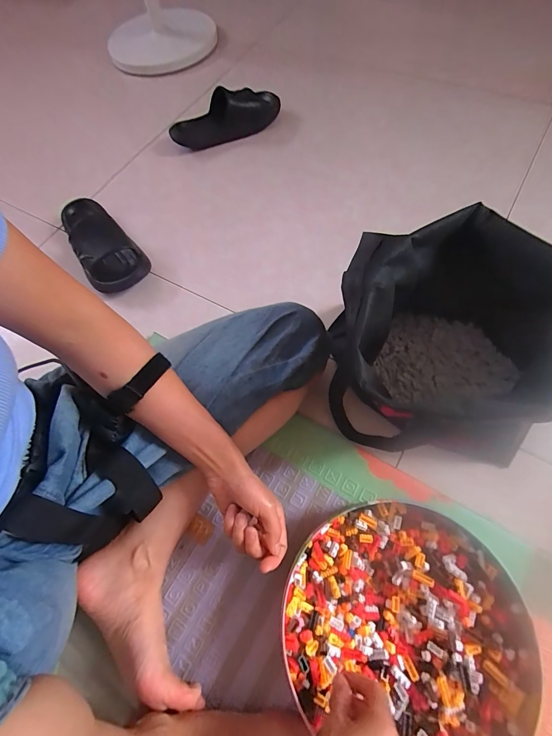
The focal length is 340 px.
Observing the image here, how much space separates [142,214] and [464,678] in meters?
0.92

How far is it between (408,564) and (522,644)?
4.77 inches

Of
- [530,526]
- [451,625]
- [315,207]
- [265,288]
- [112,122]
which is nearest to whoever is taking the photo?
[451,625]

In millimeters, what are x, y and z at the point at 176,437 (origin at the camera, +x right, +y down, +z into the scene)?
(-108, 75, 367)

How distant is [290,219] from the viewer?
0.69 metres

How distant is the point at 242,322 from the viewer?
0.42 meters

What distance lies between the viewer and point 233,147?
82.4 centimetres

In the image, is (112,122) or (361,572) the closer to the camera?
(361,572)

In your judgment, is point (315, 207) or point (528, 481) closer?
point (528, 481)

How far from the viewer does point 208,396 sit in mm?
390

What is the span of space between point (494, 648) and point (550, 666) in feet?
0.29

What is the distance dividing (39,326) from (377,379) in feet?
1.31

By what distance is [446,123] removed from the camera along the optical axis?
818 millimetres

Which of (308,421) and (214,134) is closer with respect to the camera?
(308,421)

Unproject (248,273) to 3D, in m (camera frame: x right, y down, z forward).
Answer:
(-0.051, -0.177, 0.634)

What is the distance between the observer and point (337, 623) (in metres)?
0.37

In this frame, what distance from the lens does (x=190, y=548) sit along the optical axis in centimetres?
44.3

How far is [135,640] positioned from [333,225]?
0.70 metres

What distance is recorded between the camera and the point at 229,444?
37.7 cm

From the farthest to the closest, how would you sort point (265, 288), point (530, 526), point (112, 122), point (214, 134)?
point (112, 122), point (214, 134), point (265, 288), point (530, 526)

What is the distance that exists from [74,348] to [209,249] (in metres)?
0.42

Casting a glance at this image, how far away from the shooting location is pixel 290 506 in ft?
1.48

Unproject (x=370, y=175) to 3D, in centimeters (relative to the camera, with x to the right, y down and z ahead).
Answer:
(20.4, -41.7, 73.3)
